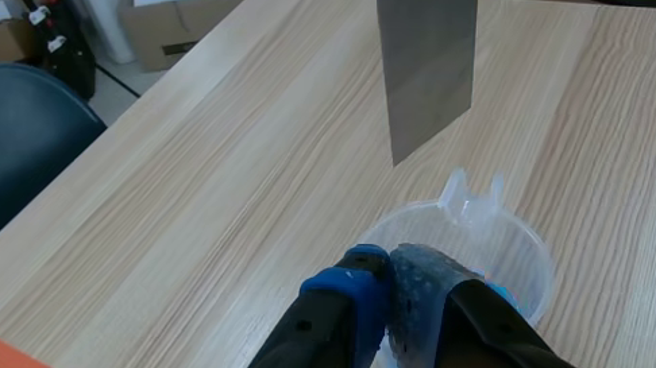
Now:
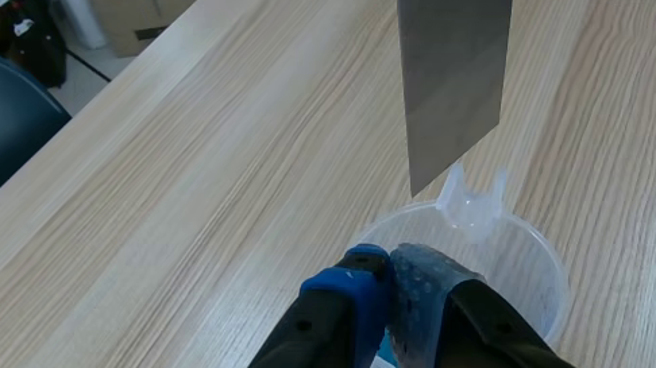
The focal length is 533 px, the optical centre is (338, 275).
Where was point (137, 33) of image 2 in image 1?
[164, 48]
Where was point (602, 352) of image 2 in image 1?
[593, 344]
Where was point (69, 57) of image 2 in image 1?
[98, 71]
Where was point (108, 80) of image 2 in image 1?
[137, 94]
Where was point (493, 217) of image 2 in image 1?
[489, 214]
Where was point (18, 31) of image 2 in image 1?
[51, 47]
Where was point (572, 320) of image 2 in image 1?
[567, 312]
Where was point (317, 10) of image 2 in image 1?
[336, 27]
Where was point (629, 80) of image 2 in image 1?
[628, 92]
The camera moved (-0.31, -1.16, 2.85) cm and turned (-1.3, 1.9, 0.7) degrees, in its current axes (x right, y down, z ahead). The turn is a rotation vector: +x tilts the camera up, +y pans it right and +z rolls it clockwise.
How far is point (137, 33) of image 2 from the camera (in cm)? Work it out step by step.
In image 1: (164, 48)
Lens distortion: small
Without the rotation = (164, 48) rotated by (1.3, -1.9, -0.7) degrees = (139, 33)
Shift in x = 139 - 137 = 2 px, too small to triangulate
Estimated depth ≈ 179.9 cm
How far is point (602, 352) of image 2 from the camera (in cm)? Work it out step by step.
In image 1: (593, 344)
Lens distortion: small
Without the rotation = (593, 344) rotated by (1.3, -1.9, -0.7) degrees = (572, 328)
Shift in x = 572 - 602 = -30 px
Pixels from centre = 572 - 338 = 234 px
Depth = (focal length × move right - pixels from centre × move ahead) / shift = (533 × (-0.31) - 234 × 2.85) / (-30) = (-165.23 - 666.9) / (-30) = -832.13 / (-30) = 27.7 cm
